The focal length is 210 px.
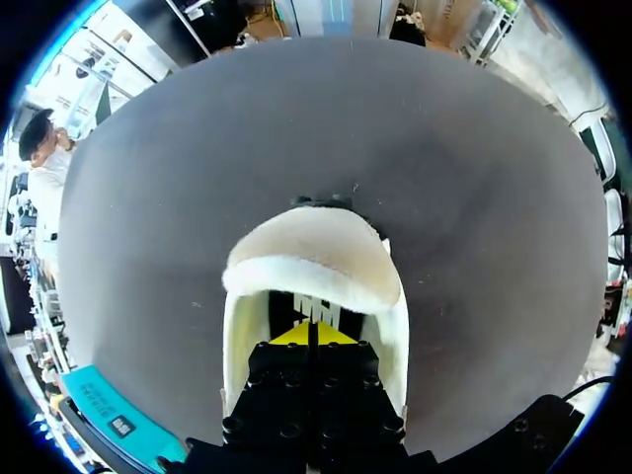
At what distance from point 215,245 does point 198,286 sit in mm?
46

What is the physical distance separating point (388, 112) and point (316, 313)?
0.186 metres

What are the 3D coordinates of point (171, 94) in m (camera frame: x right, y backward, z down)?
(-0.221, -0.203, -0.228)

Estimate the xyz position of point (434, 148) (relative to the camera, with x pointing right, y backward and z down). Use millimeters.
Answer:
(112, -156, -86)

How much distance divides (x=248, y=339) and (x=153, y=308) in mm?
189

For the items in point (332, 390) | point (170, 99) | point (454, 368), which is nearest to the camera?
point (332, 390)

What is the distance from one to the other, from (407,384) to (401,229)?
5.73 inches

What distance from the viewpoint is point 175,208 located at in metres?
0.186

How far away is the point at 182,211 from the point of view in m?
0.184

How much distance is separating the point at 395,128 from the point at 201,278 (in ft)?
0.754

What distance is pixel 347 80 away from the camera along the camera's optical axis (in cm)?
17.0

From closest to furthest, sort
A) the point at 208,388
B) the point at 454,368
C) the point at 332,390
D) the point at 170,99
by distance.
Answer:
the point at 332,390, the point at 454,368, the point at 208,388, the point at 170,99

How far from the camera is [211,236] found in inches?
6.99

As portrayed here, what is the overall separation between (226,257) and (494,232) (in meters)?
0.253

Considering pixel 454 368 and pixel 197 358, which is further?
pixel 197 358

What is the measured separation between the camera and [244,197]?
0.175 meters

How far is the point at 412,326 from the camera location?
0.152 meters

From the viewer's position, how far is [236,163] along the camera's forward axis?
0.585ft

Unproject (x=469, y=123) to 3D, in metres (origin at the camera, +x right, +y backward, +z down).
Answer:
(0.167, -0.151, -0.127)

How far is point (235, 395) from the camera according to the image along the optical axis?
72 mm

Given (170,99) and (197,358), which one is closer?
(197,358)

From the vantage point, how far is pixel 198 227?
18.0 cm
